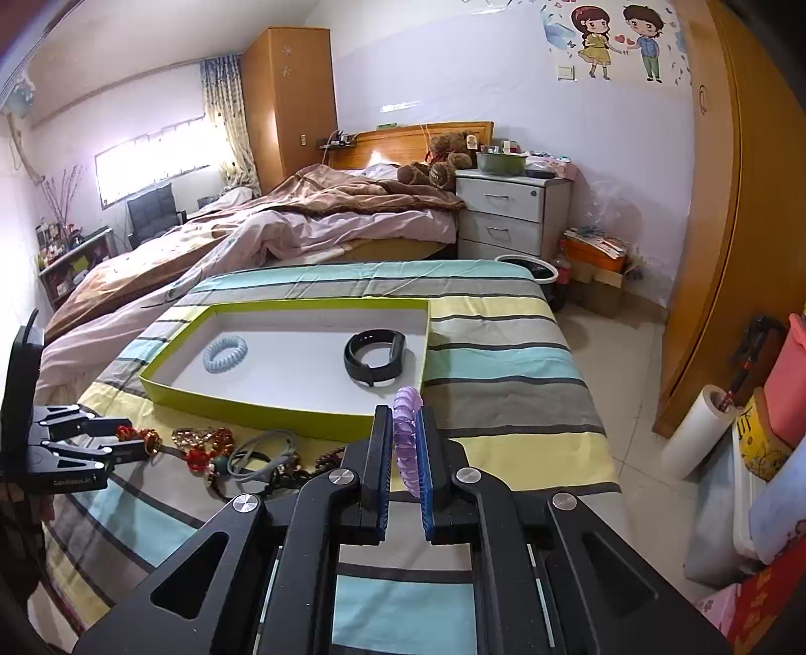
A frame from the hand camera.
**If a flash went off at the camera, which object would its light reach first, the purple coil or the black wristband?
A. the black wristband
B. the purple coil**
B

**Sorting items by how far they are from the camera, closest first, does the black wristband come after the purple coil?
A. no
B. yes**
B

